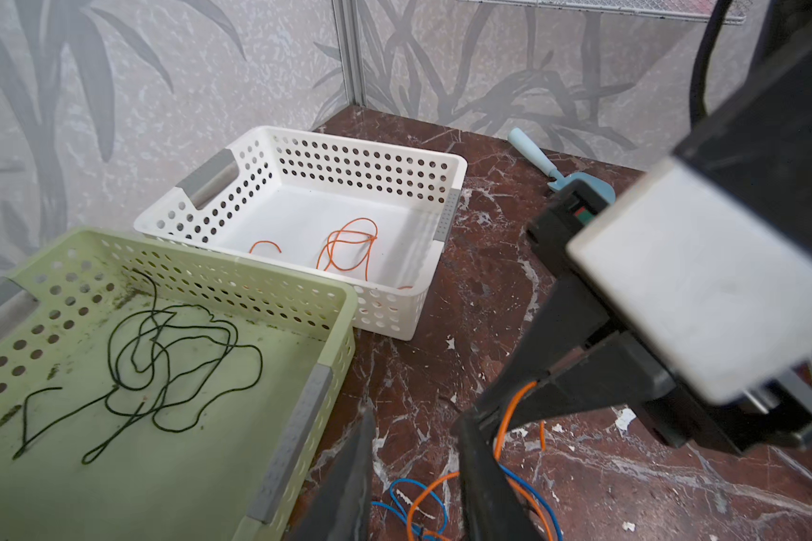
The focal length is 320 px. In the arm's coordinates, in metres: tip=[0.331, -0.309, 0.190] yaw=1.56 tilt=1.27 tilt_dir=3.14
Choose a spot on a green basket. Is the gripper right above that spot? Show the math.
Green basket: pixel (336, 297)
Going straight down, the gripper lands at: (423, 531)
Error right in the picture ~ -0.069 m
Error up in the picture ~ 0.134 m
Picture right, in the arm's axes = (cos(yaw), sin(yaw)) = (cos(1.56), sin(1.56)) = (0.011, 1.000)
Picture up, in the arm's axes = (-sin(yaw), cos(yaw)) = (-1.000, 0.011)
Move = error right * picture right + error up * picture up = -0.069 * (0.011, 1.000) + 0.134 * (-1.000, 0.011) = (-0.135, -0.068) m
Goal = tip + move = (0.331, -0.309) + (-0.135, -0.068) = (0.196, -0.377) m
Distance to move = sqrt((-0.135)**2 + (-0.068)**2) = 0.151 m
Lined up (within 0.02 m)? 0.151 >= 0.02, so no
